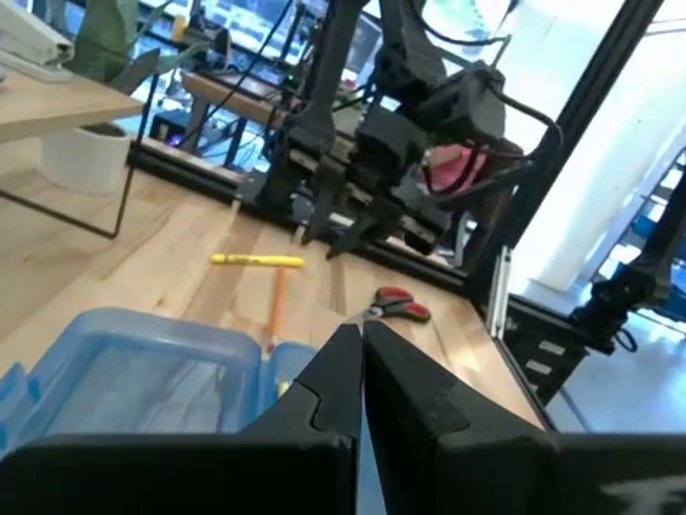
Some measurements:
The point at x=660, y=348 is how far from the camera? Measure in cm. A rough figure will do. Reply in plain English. Relative to the camera, the point at x=660, y=348 sits at a depth of 407 cm.
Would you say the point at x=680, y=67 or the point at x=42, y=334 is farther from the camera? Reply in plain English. For the point at x=680, y=67 versus the point at x=42, y=334, the deeper object is the point at x=680, y=67.
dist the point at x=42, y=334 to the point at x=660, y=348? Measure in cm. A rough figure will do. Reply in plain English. The 3D distance between the point at x=42, y=334 and the point at x=660, y=348 comes to 481 cm.
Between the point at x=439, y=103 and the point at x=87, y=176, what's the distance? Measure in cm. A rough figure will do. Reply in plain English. The vector from the point at x=439, y=103 to the point at x=87, y=176 has a length of 41 cm.
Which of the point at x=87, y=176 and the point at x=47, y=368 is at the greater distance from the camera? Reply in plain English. Between the point at x=47, y=368 and the point at x=87, y=176, the one that lies farther from the camera is the point at x=87, y=176.
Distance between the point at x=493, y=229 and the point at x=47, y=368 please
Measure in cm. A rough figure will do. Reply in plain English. Measured point to point, the point at x=493, y=229 and the point at x=47, y=368 are 65 cm apart.
